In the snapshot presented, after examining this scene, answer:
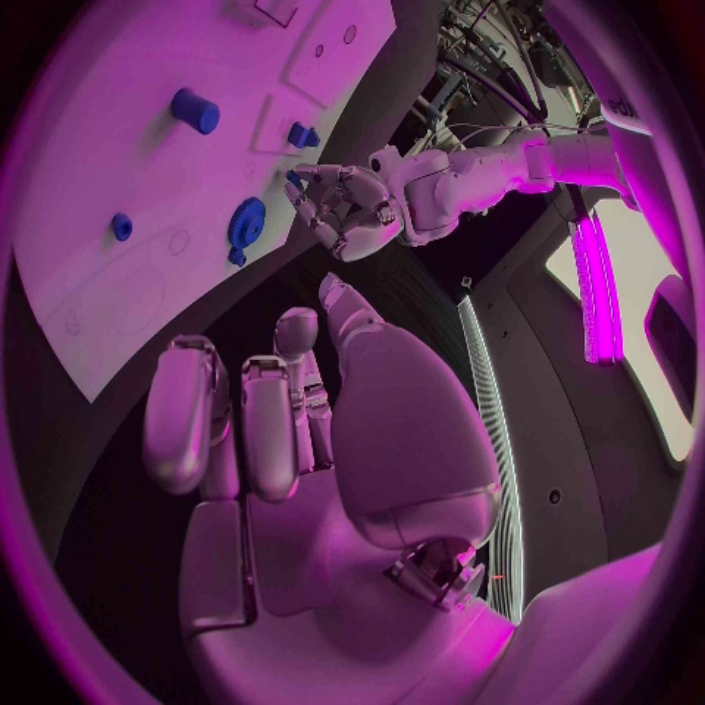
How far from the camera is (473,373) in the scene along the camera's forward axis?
2425 millimetres

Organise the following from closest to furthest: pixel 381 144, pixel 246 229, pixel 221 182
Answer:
pixel 221 182 → pixel 246 229 → pixel 381 144

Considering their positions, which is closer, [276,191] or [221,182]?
[221,182]

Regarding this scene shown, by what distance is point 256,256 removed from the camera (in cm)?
31.6

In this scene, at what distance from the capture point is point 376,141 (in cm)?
45.2

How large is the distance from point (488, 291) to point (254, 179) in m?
3.486

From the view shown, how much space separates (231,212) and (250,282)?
18.5 cm

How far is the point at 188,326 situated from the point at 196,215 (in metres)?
0.142

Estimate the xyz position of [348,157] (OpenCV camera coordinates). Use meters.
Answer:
(0.004, -0.372, 0.386)

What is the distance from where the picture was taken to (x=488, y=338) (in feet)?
7.867

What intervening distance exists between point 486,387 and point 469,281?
158.1 cm

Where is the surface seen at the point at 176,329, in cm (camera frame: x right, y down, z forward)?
(-22.8, -2.4, 20.6)

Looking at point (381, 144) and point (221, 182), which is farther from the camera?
point (381, 144)

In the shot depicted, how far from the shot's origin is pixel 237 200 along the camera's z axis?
18.6cm

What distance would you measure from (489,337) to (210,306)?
3.091 meters

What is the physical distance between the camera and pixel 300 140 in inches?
7.01

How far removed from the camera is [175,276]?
16.0 cm

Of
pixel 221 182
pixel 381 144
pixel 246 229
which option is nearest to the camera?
pixel 221 182

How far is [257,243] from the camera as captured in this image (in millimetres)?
291

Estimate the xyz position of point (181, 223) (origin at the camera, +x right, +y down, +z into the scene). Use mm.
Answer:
(-156, -96, 132)

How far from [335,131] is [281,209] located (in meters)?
0.152

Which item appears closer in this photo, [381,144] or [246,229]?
[246,229]

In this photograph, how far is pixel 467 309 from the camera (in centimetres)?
297.8
